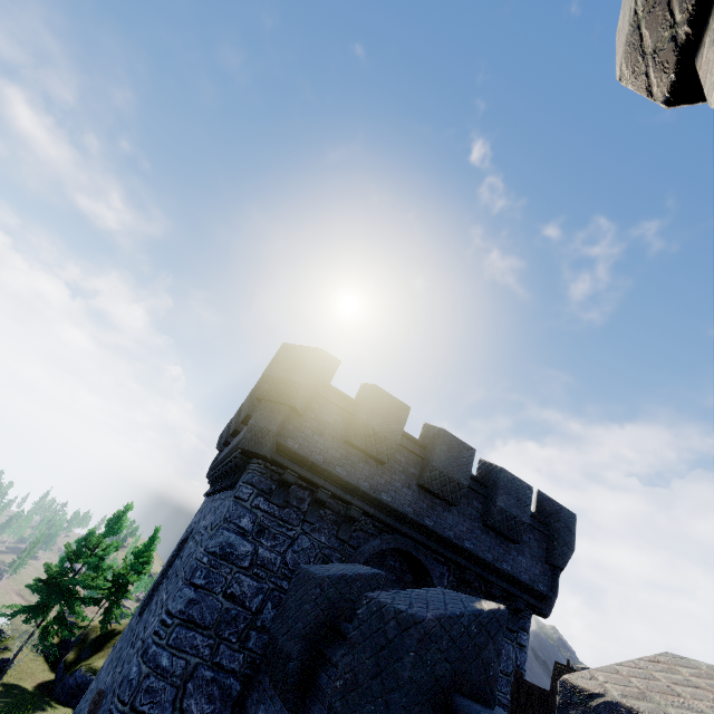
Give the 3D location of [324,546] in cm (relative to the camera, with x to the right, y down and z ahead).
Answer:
(-83, 479, 904)

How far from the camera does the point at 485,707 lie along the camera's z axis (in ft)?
12.3

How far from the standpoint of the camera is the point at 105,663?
12641 millimetres

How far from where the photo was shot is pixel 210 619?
7527 millimetres

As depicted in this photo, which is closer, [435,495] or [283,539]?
[283,539]

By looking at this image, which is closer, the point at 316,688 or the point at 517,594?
the point at 316,688

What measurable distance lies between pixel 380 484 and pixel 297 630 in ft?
14.3

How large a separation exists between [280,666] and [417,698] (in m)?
3.49

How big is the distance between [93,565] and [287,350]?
28368 mm

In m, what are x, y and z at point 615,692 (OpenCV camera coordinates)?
(1.63, 2.11, 2.25)

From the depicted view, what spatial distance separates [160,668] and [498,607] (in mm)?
6809

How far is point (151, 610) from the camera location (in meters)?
9.85

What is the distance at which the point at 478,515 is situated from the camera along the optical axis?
10.8 m

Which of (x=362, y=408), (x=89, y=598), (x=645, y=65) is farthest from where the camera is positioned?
(x=89, y=598)

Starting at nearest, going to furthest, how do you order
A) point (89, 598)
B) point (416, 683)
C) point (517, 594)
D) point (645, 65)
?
point (645, 65)
point (416, 683)
point (517, 594)
point (89, 598)

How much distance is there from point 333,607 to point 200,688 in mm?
3585

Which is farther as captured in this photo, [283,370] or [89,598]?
[89,598]

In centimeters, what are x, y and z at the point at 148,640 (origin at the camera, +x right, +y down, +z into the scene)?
(-425, 580, 729)

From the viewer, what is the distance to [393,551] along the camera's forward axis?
10828 mm

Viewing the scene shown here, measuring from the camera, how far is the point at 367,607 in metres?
4.68

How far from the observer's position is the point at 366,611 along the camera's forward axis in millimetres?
4652

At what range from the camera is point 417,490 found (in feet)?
33.6

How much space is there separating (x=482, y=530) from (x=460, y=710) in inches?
313
